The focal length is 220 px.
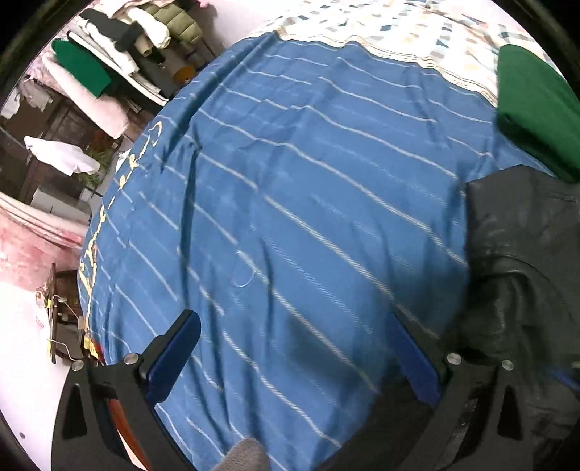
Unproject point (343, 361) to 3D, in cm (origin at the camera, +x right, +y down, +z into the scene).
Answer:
(4.5, 10.4, 17.4)

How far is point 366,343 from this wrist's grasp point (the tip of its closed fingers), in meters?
0.094

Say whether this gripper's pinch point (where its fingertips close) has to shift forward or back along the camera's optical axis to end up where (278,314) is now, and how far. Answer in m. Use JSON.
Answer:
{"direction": "forward", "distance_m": 0.076}

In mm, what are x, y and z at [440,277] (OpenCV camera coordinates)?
(133, 30, 167)

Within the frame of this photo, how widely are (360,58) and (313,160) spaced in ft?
0.857

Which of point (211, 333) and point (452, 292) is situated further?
point (211, 333)

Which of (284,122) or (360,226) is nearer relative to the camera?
(360,226)

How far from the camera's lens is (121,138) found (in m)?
1.778

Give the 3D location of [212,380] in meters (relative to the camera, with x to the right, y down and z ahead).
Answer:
(-0.090, 0.152, 0.202)

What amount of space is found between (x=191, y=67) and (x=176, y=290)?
1.772 m

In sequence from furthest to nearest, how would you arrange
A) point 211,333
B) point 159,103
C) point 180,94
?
point 159,103 → point 180,94 → point 211,333

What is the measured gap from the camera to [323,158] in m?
0.240

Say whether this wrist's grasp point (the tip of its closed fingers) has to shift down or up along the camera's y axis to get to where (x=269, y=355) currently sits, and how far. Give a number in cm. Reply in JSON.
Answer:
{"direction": "down", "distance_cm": 7.4}

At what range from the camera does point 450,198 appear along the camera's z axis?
0.183 m

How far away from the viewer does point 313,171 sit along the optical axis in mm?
239

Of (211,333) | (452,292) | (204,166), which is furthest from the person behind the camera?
(204,166)

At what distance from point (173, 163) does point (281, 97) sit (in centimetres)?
21.1

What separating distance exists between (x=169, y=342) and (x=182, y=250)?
0.711 feet

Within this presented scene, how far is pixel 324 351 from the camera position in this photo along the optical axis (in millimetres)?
182

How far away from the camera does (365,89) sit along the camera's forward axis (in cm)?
25.6

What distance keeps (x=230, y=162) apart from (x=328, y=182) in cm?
14.6

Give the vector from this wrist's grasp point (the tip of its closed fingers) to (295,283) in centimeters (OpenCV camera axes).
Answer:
(0.3, 0.3, 8.0)

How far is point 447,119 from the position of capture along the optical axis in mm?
205

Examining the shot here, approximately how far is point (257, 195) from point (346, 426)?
0.877ft

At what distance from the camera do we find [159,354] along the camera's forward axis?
66 millimetres

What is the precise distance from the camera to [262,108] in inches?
11.89
